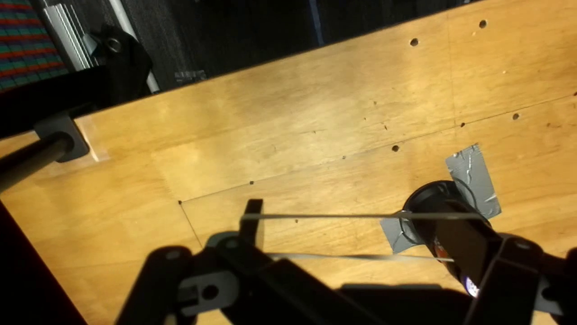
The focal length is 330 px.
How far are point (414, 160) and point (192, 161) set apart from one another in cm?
29.5

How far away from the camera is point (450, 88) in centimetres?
41.1

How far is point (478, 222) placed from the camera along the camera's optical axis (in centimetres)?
13.1

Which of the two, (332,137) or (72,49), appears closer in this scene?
(332,137)

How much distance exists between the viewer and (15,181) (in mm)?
315

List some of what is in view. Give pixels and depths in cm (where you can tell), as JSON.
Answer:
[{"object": "black pole", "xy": [32, 159], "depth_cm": 33.9}, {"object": "thin pale rubber band", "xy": [334, 215]}]

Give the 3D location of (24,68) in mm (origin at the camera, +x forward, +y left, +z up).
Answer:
(842, 676, 242)

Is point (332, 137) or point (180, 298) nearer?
point (180, 298)

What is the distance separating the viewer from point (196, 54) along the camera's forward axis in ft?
3.766

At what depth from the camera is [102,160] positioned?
42.4 centimetres

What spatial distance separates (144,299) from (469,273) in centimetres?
12.0

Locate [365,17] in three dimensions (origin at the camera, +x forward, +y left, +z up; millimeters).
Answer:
(1123, -257, 497)

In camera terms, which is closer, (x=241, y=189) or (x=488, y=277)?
(x=488, y=277)

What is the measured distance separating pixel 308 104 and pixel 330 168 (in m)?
0.093

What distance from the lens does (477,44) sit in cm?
39.2

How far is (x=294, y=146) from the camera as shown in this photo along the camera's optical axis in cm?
42.9

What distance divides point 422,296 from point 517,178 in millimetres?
469

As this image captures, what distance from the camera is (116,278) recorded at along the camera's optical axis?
0.496 meters
